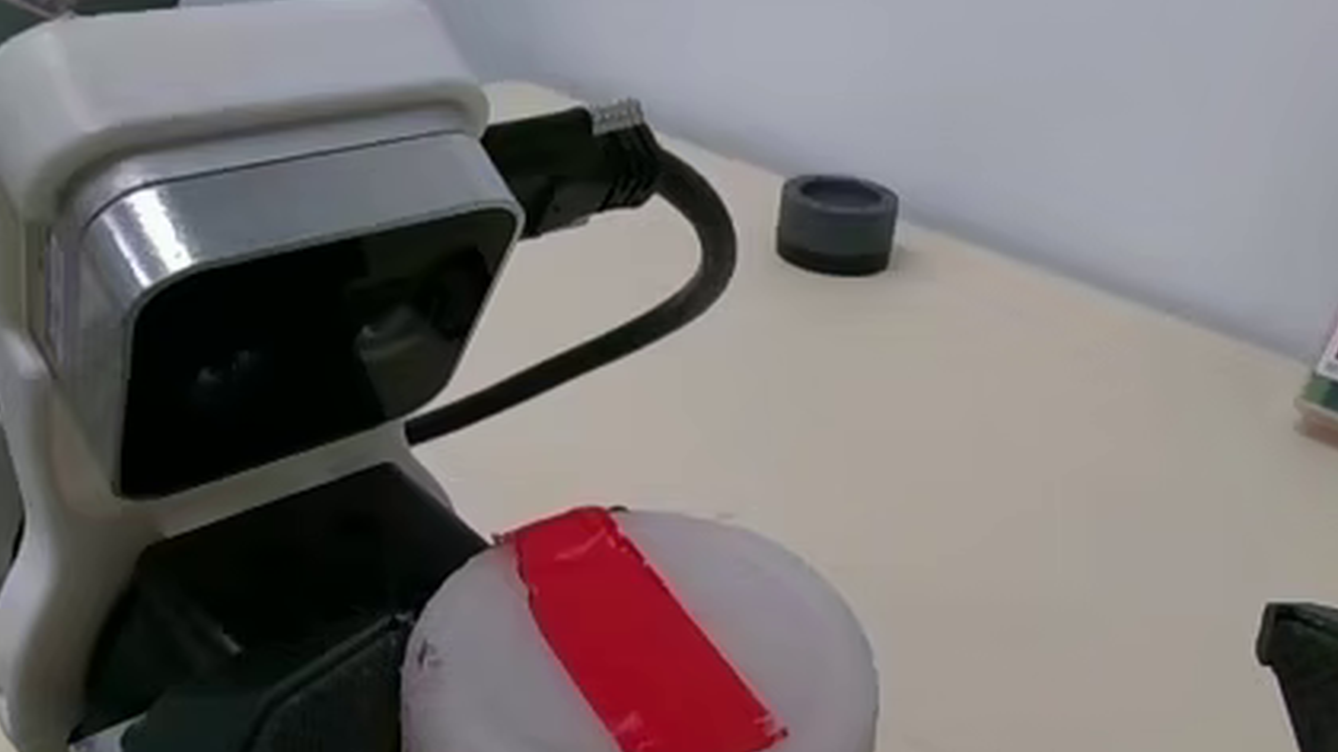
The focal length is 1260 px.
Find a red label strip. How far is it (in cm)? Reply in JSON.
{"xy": [651, 673], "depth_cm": 9.9}
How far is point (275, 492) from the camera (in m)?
0.150
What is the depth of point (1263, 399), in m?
0.585
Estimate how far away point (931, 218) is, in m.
0.738
